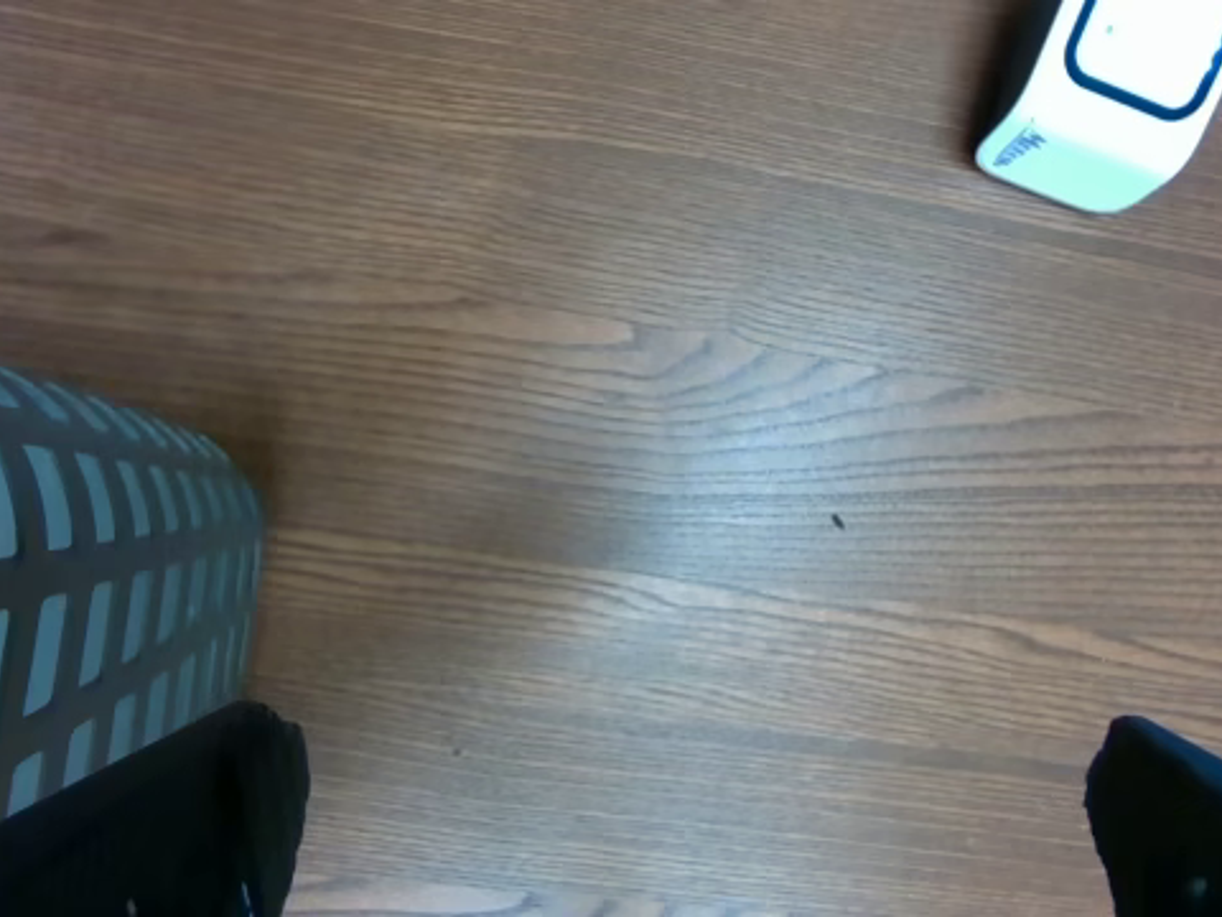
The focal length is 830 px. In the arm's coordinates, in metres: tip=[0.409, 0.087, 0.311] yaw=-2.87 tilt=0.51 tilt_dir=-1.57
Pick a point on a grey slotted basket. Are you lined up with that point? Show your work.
Grey slotted basket: at (120, 505)
Where the gripper would land: (592, 549)
Error right in the image: about -0.132 m
Error up in the image: about 0.024 m
Image right, in the arm's axes = (cos(yaw), sin(yaw)) = (cos(-2.87), sin(-2.87)) = (-0.963, -0.268)
Image up, in the arm's axes = (-sin(yaw), cos(yaw)) = (0.268, -0.963)
Move = error right * image right + error up * image up = -0.132 * (-0.963, -0.268) + 0.024 * (0.268, -0.963) = (0.134, 0.012) m
Target = tip + move = (0.409, 0.087) + (0.134, 0.012) = (0.543, 0.099) m
Length of the move = sqrt(0.134^2 + 0.012^2) = 0.135 m
Lined up (within 0.02 m)? 0.135 >= 0.02, so no
